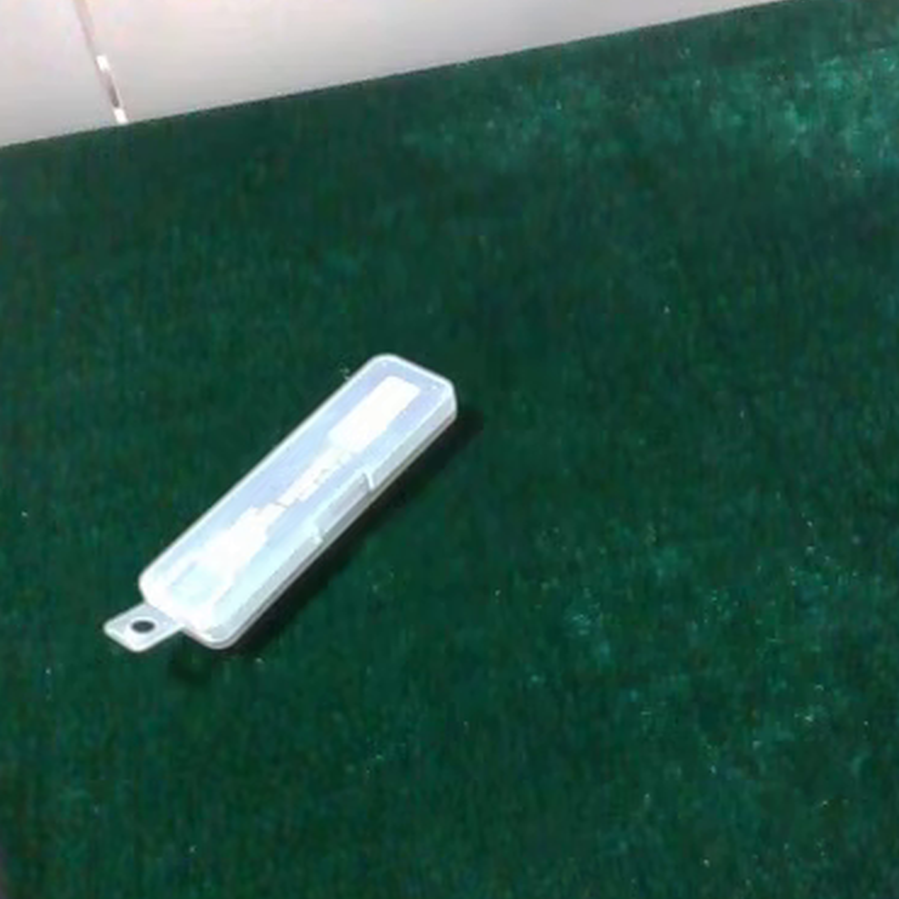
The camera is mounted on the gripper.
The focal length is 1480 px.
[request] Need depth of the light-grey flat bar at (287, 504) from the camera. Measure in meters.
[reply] The light-grey flat bar at (287, 504) sits about 0.486 m away.
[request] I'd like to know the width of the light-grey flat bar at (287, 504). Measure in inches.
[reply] My estimate is 1.5 in.
